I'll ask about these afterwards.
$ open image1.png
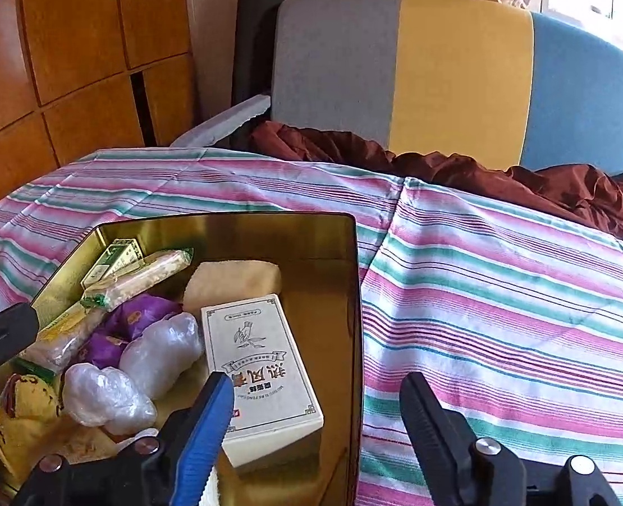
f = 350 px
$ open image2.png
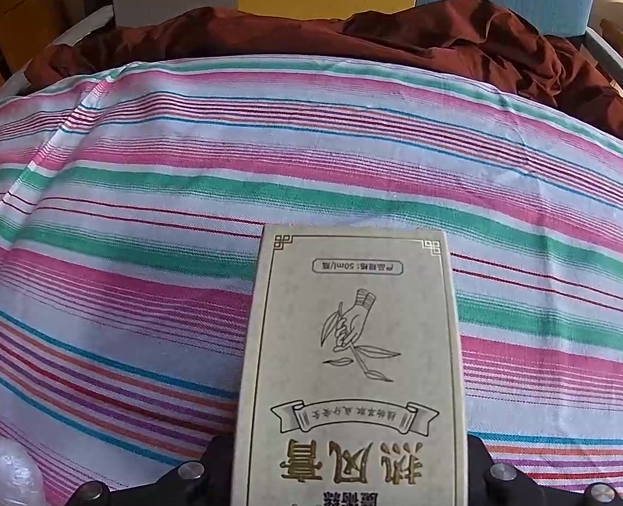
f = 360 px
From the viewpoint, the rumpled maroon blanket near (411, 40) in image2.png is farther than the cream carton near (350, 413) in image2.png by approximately 26 centimetres.
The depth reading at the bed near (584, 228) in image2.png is 16 centimetres.
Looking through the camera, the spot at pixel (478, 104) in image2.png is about 22 centimetres away.
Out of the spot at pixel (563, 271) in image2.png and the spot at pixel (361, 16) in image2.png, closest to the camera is the spot at pixel (563, 271) in image2.png.
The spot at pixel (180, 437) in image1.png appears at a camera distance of 8 centimetres.
